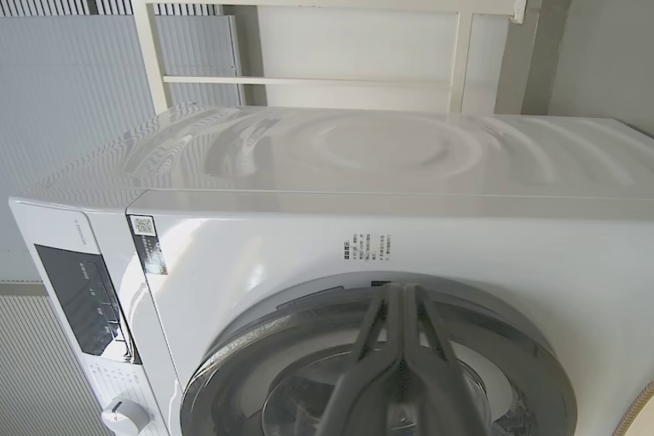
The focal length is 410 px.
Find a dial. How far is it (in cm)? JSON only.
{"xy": [125, 415], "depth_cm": 48.2}
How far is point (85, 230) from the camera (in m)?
0.372
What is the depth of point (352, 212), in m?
0.372
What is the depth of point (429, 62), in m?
1.008
